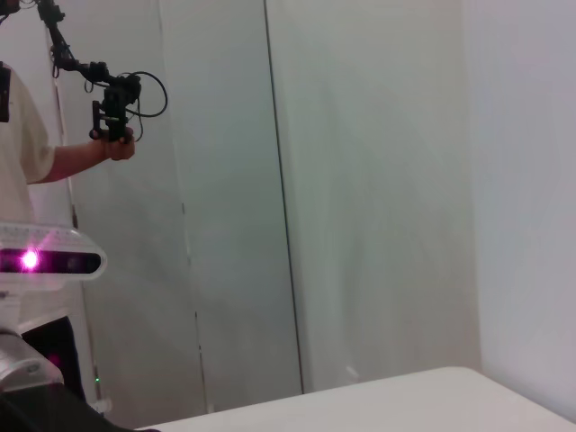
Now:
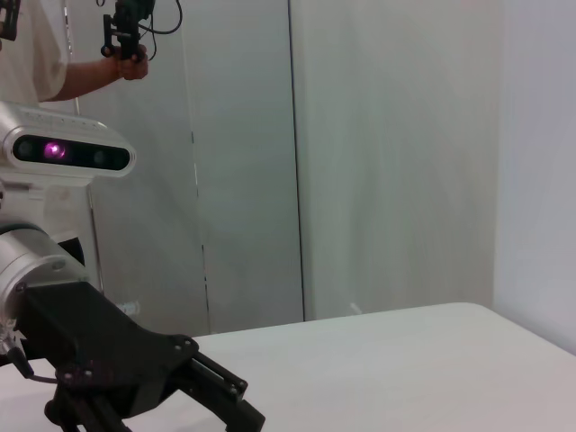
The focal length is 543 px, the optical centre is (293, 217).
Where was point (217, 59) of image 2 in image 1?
[204, 132]
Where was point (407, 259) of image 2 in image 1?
[397, 320]
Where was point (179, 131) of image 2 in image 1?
[169, 203]
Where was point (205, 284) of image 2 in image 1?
[200, 355]
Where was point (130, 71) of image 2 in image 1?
[117, 152]
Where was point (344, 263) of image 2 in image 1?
[337, 326]
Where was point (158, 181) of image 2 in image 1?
[150, 252]
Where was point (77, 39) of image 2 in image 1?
[68, 120]
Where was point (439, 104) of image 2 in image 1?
[414, 169]
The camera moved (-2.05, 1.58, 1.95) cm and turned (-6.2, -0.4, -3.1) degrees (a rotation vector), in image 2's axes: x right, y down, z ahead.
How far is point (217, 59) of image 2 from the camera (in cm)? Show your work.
Match in image 1: (204, 132)
Lens distortion: small
With the camera's turn undone = (204, 132) rotated by (6.2, 0.4, 3.1) degrees = (212, 66)
Parallax in y = 66 - 59 = 7 px, too small to triangulate
Depth by eye ~ 180.4 cm
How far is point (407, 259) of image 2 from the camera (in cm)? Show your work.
Match in image 1: (397, 320)
Lens distortion: small
With the camera's turn undone = (397, 320) rotated by (6.2, 0.4, 3.1) degrees = (395, 266)
Parallax in x = 395 - 407 = -12 px
Pixels from centre = 395 - 293 = 102 px
Depth = (focal length * move right - pixels from centre * move ahead) / parallax = (543 * (-2.05) - 102 * 1.95) / (-12) = (-1113.15 - 198.9) / (-12) = -1312.05 / (-12) = 109.3 cm
